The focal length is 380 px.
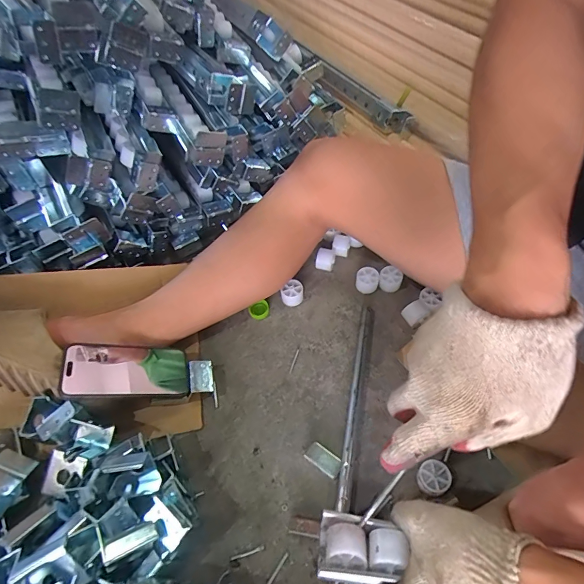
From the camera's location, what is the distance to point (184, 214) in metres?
0.607

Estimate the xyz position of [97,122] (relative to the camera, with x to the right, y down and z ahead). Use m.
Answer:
(-0.316, -0.275, 0.616)

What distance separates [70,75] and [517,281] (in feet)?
2.231

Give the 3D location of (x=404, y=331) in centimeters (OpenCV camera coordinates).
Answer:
(16.5, 5.8, 55.9)

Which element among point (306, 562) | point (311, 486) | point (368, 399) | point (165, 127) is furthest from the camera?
point (165, 127)

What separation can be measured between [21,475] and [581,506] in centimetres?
58.5

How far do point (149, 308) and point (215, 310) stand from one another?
0.090 m

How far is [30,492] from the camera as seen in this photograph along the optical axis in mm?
468

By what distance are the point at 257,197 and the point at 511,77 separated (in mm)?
456

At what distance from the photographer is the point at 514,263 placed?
0.724ft

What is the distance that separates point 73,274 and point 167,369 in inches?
7.88

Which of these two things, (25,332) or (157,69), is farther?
(157,69)

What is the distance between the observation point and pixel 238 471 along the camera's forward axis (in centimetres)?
47.2

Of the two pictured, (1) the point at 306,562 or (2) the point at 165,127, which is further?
(2) the point at 165,127

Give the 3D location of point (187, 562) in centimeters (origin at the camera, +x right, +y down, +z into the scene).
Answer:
(-11.5, 29.8, 41.9)

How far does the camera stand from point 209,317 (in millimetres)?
551

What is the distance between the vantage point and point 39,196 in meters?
0.600

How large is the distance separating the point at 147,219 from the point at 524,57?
527mm

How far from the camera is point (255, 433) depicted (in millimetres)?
496

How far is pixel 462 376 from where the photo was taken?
8.99 inches

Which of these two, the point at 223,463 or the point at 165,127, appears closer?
the point at 223,463

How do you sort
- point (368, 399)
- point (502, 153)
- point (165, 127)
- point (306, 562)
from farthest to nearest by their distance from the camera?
point (165, 127) → point (368, 399) → point (306, 562) → point (502, 153)

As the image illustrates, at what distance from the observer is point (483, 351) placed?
22.0 centimetres
